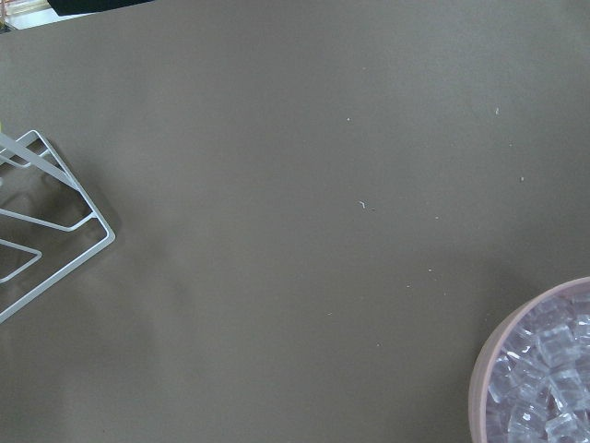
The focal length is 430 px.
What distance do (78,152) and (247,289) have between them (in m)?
0.209

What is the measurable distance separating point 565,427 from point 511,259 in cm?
14.1

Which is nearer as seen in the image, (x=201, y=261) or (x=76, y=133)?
(x=201, y=261)

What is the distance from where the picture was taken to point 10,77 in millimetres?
426

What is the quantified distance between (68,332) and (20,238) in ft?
0.322

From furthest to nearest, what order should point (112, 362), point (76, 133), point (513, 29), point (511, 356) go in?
point (513, 29)
point (76, 133)
point (112, 362)
point (511, 356)

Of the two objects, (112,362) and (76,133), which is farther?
(76,133)

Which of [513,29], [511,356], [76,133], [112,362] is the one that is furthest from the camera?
[513,29]

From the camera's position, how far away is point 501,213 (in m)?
0.399

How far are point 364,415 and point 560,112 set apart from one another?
345mm

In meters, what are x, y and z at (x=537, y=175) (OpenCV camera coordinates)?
(0.231, -0.046, 0.408)

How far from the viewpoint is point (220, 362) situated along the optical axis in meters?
0.370

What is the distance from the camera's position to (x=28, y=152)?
32.7 centimetres

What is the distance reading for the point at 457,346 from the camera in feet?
1.225

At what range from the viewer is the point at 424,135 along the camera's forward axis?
41.6cm

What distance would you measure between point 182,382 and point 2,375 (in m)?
0.156

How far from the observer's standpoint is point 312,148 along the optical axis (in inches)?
16.24

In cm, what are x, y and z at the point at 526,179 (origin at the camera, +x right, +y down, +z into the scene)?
(22.0, -4.2, 40.7)

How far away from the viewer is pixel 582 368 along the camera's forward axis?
31.7cm

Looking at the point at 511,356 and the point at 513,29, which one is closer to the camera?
the point at 511,356

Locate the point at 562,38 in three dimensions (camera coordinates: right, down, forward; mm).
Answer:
(276, -191, 439)

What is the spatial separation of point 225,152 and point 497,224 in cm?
26.4

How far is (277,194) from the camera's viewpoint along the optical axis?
403 mm
